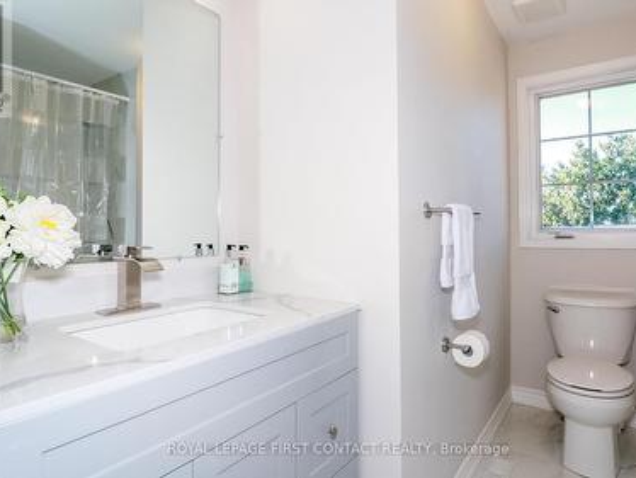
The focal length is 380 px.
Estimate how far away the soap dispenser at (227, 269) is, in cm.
146.5
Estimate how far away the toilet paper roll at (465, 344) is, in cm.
147.3
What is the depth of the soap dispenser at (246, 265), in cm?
152.6
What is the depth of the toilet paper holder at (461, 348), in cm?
151.1
